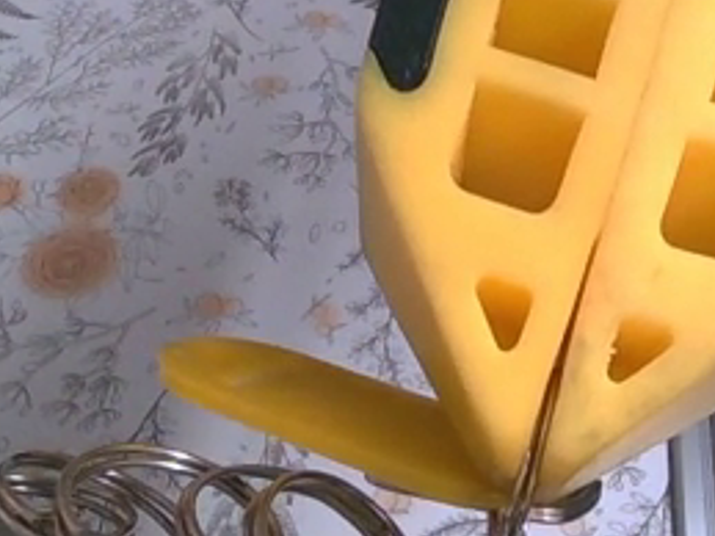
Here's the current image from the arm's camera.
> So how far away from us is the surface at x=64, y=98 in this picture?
approx. 0.543 metres
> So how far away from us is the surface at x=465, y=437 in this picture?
approx. 0.101 metres
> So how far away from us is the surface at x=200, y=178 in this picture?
approx. 0.508 metres
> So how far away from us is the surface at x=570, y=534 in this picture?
approx. 0.394 metres
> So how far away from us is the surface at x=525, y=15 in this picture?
approx. 0.100 metres
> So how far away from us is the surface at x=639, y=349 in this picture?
approx. 0.095 metres
